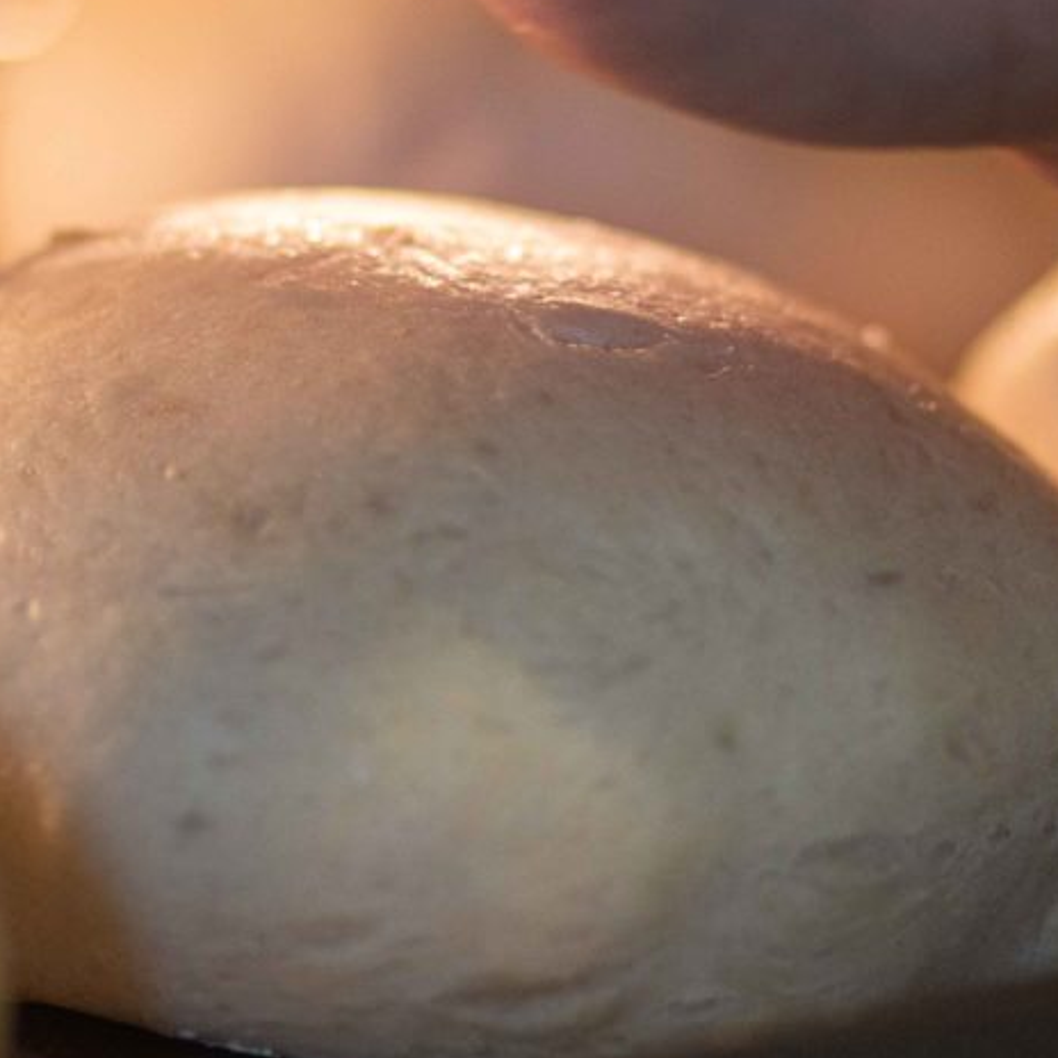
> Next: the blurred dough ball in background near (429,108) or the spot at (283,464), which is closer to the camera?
spot at (283,464)
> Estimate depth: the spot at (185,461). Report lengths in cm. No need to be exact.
24
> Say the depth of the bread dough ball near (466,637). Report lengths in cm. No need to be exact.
23
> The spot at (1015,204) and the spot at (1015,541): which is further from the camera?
spot at (1015,204)
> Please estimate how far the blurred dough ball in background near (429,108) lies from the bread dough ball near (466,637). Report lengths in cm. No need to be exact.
12
